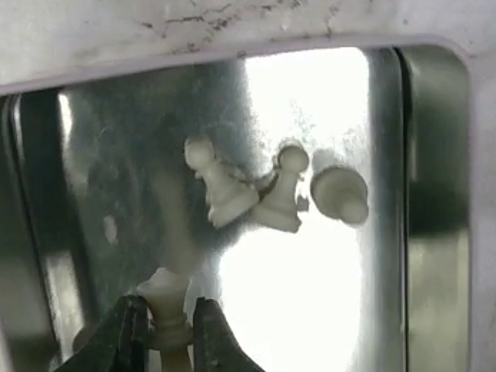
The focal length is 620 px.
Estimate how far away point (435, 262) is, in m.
0.194
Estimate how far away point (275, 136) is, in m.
0.184
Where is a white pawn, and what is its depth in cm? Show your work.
Location: (230, 195)
Edges: (206, 138), (237, 217)
Span in the image = sqrt((237 - 206)^2 + (217 - 138)^2) = 85 px
True span: about 2.6 cm
Depth = focal length * true span / span in the image = 620 * 2.6 / 85 = 19.0 cm
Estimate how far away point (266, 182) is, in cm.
18.7
